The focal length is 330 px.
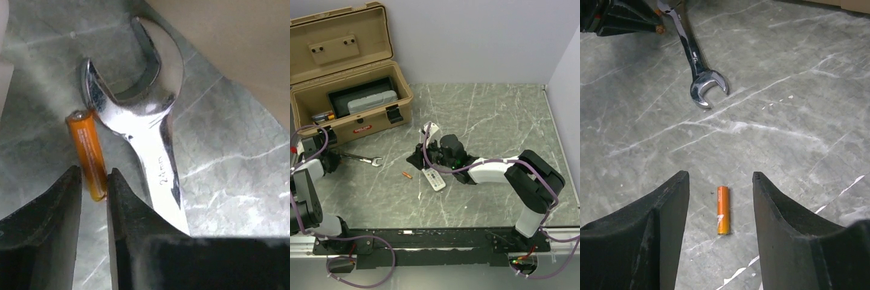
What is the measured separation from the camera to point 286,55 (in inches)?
3.93

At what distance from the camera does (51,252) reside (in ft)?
0.240

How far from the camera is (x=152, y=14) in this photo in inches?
5.57

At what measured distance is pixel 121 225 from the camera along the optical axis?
0.084 m

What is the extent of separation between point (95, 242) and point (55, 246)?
9.8 cm

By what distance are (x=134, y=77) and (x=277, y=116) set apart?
82 millimetres

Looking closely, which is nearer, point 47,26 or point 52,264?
point 52,264

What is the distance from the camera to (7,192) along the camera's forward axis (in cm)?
13.5

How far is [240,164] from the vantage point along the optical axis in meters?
0.216

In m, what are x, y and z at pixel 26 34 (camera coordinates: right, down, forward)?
(-0.044, -0.041, 0.116)

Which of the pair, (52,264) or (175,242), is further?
(52,264)

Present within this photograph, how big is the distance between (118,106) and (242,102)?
0.087 m

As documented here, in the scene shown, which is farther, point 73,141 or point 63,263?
point 73,141

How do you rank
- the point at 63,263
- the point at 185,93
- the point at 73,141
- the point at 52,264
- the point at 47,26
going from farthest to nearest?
the point at 185,93
the point at 73,141
the point at 47,26
the point at 63,263
the point at 52,264

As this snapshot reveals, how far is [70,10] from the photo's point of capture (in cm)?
12.2

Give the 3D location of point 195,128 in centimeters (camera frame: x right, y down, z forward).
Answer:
(2.6, -0.9, 18.2)

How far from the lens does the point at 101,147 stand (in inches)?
6.01

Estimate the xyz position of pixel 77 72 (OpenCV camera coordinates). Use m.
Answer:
(-0.028, -0.030, 0.133)

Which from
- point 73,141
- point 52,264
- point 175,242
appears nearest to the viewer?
point 175,242

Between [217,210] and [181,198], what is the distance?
0.146ft

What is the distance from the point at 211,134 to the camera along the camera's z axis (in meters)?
0.191

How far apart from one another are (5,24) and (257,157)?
0.590 ft

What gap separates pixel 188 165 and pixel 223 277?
0.516 feet
